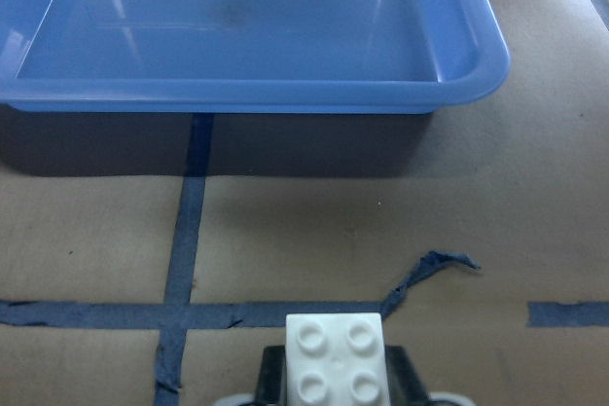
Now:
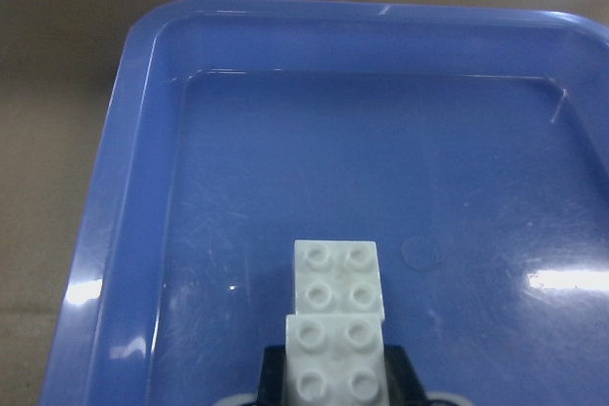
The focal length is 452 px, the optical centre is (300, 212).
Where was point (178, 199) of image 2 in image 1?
out of view
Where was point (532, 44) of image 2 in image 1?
out of view
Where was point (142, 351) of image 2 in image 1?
out of view
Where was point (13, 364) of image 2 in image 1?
out of view
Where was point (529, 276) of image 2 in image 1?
out of view
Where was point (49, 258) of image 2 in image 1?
out of view
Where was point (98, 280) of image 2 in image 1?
out of view
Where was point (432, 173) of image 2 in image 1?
out of view
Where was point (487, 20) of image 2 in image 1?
out of view
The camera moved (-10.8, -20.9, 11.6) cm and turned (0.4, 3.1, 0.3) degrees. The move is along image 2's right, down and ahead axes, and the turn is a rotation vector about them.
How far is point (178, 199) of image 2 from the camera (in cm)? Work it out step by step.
Same point in image 1: out of view, so can't triangulate
Depth ≈ 20.2 cm
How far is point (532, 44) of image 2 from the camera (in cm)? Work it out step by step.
Same point in image 1: out of view, so can't triangulate
Depth ≈ 25.0 cm
